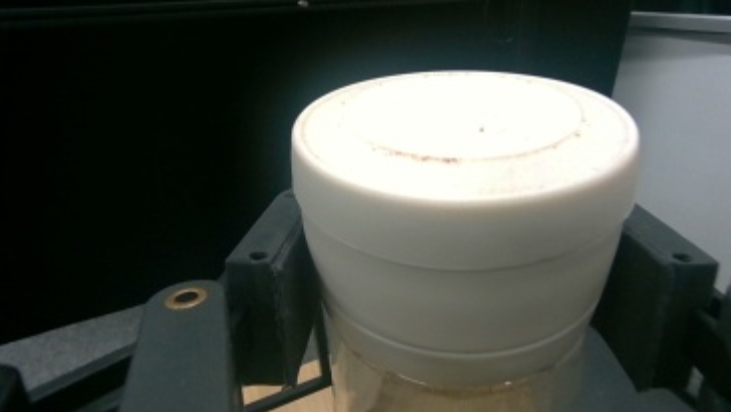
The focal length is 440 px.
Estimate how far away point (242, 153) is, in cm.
115.3
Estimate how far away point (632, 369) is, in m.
0.080
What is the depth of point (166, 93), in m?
1.015
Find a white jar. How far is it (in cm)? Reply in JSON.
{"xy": [464, 169], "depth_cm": 6.3}
